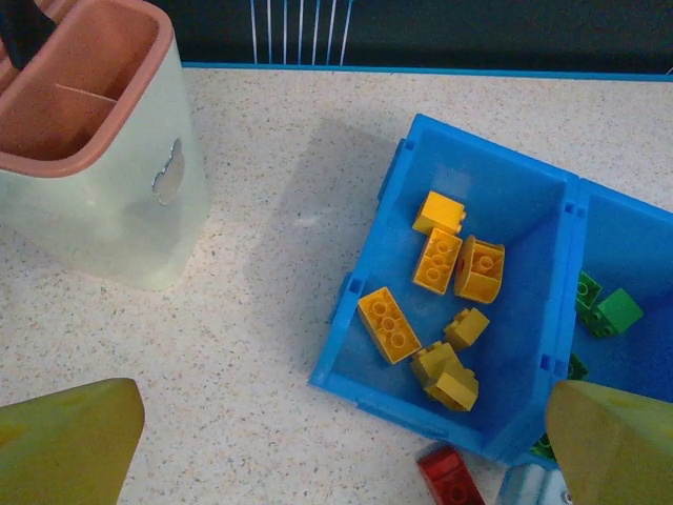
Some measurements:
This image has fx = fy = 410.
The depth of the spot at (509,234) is 0.410 metres.
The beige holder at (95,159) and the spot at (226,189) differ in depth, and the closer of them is the beige holder at (95,159).
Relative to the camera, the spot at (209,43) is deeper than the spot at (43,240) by 0.201 metres.
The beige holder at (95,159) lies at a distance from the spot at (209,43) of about 0.357 metres.
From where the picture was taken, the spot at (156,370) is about 0.353 metres away.
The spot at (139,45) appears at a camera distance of 0.260 metres.
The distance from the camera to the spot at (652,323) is 0.394 metres.
